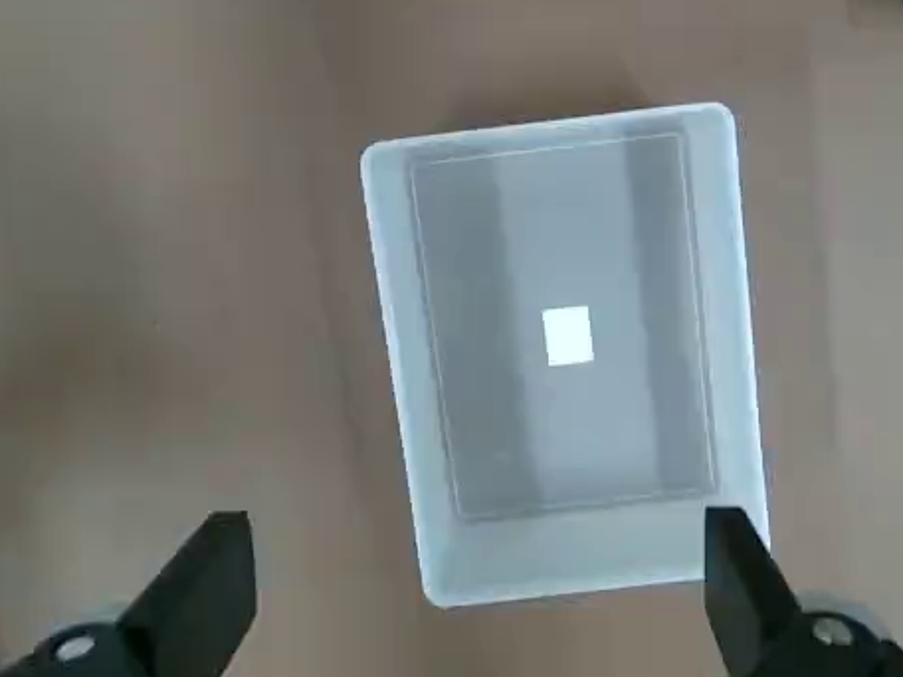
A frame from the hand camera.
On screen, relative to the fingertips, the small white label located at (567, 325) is higher.
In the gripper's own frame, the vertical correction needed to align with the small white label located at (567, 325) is 6 centimetres down.
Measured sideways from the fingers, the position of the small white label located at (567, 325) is 4 centimetres to the right.
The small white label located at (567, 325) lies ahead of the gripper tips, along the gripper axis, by 44 centimetres.
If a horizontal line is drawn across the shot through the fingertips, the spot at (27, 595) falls below it.
